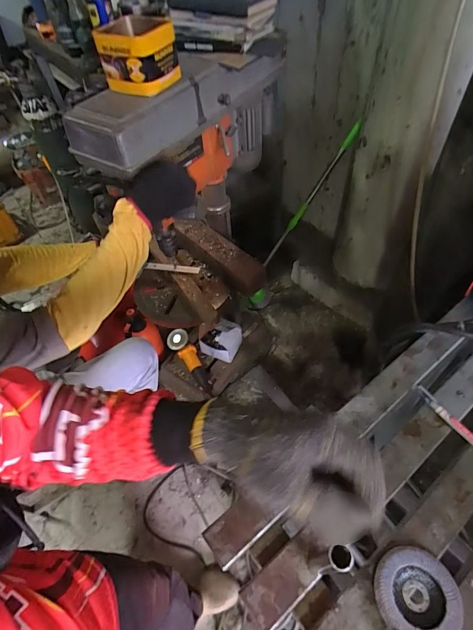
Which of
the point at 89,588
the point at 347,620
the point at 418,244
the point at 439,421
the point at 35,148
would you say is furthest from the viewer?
the point at 35,148

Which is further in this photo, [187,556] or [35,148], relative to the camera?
[35,148]

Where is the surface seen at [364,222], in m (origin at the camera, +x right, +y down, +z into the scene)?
(0.495, -0.356, 1.318)

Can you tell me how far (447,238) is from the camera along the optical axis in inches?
34.10

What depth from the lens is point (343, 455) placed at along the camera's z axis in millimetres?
258

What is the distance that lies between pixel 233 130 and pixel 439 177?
509mm

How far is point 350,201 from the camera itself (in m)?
1.356

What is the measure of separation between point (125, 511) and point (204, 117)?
120.4 centimetres

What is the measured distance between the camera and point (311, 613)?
0.383 meters

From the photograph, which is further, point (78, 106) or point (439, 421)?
point (78, 106)

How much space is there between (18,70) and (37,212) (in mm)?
918

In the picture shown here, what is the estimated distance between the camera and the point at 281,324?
1.597 metres

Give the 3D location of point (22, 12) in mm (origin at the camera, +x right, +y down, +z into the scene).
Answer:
(-983, -1388, 1634)

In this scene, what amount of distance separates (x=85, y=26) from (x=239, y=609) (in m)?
1.694

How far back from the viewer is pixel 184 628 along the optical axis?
85.7cm

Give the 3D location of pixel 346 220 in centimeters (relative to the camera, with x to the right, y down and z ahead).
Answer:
(45.8, -39.3, 142.4)

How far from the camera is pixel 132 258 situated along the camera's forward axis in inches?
24.49

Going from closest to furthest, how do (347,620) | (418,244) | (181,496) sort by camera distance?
(347,620) < (418,244) < (181,496)

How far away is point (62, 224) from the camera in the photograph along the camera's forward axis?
6.482 ft

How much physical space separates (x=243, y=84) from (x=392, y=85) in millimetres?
505

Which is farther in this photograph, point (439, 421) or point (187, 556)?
point (187, 556)

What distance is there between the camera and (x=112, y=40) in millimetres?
571

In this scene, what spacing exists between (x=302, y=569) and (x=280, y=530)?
0.052 meters
